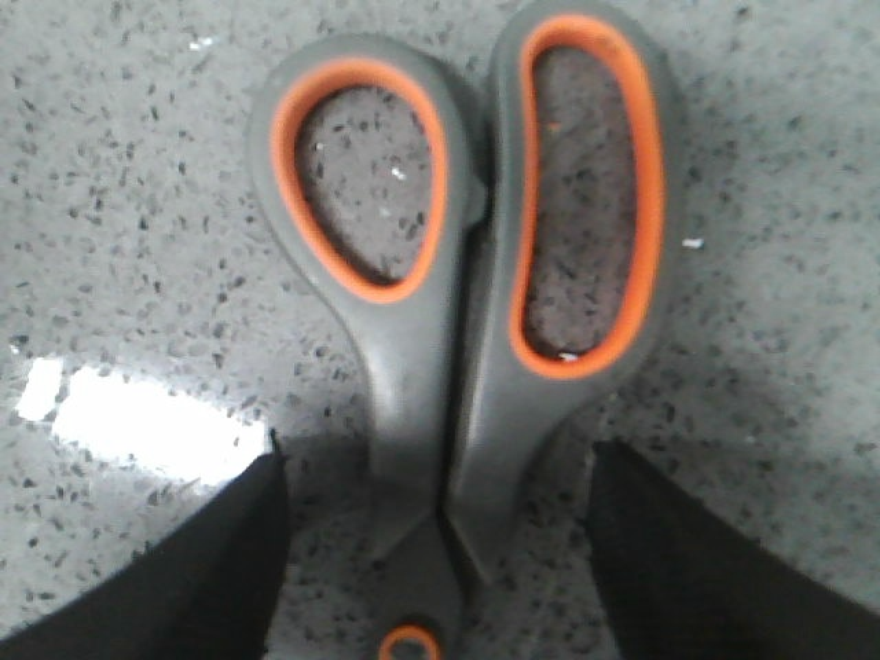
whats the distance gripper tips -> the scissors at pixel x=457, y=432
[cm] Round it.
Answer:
1cm.
